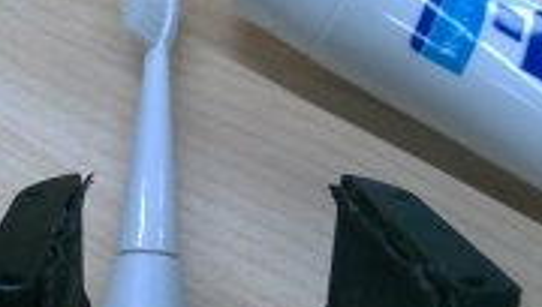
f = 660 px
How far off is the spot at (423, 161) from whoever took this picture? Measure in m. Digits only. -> 0.189
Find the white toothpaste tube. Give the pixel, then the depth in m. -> (540, 94), 0.166 meters
